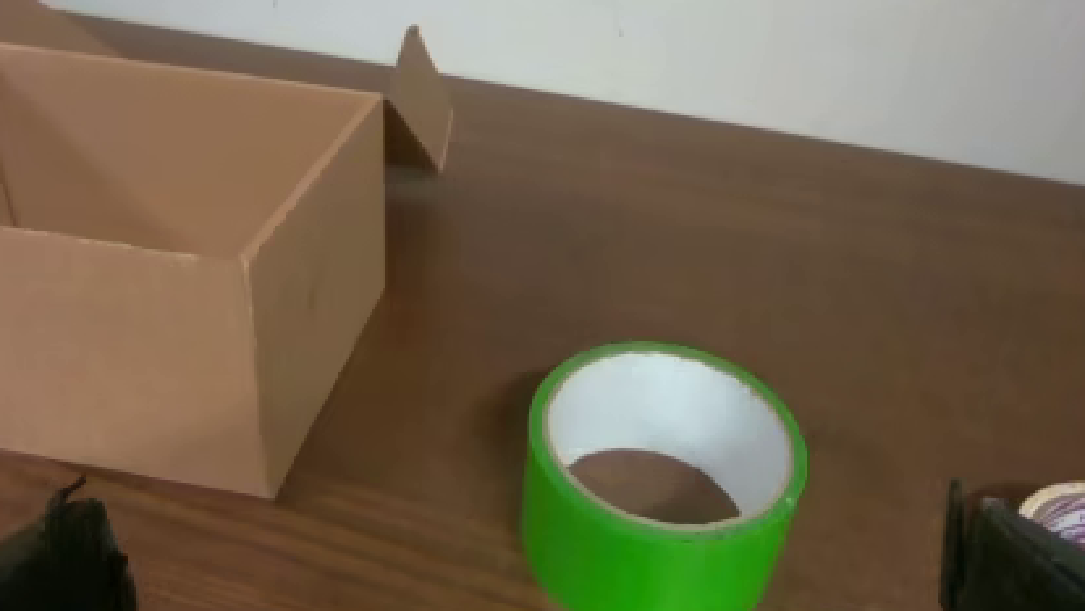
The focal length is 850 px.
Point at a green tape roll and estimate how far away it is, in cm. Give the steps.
Position in the image: (661, 580)
Edge pixels: (524, 482), (796, 505)
Span in pixels = sqrt((796 - 524)**2 + (505 - 482)**2) = 273 px
Real span ~ 8.3 cm
Depth = focal length * real span / span in pixels = 850 * 8.3 / 273 = 25.8 cm
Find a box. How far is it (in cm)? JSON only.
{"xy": [166, 205], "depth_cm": 40.2}
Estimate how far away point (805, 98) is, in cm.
59.7
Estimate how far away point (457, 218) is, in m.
0.469
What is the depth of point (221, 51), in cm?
64.6
